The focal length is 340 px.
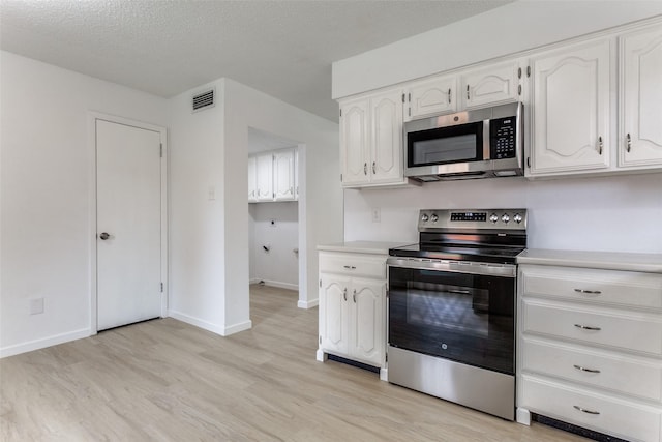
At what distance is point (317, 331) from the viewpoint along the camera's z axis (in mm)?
3383

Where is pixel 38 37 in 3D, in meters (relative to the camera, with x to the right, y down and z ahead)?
(-2.20, -1.38, 2.54)

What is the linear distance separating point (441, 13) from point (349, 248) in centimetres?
171

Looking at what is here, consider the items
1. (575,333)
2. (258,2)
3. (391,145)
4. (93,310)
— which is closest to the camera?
(575,333)

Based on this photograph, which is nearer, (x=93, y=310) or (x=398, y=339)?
(x=398, y=339)

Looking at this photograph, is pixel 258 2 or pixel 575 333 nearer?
pixel 575 333

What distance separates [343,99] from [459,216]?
136 centimetres

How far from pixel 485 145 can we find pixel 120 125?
3.44 metres

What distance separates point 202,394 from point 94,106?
9.53 feet

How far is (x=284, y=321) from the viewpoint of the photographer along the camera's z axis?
3.72 m

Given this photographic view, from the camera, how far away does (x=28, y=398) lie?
2121 millimetres

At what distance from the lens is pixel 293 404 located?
2.05 meters

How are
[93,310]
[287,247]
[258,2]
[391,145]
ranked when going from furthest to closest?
[287,247]
[93,310]
[391,145]
[258,2]

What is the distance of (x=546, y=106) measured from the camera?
2021 millimetres

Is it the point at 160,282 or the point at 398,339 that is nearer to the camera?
the point at 398,339

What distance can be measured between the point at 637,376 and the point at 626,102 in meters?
1.40

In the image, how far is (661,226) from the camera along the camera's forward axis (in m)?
1.93

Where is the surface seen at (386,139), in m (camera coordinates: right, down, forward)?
(0.43, -0.64, 2.64)

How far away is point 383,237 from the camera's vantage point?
9.81 ft

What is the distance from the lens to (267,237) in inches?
226

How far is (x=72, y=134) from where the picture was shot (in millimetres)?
3146

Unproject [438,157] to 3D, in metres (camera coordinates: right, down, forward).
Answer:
(0.75, -0.44, 2.36)

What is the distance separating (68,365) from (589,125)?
12.8 ft
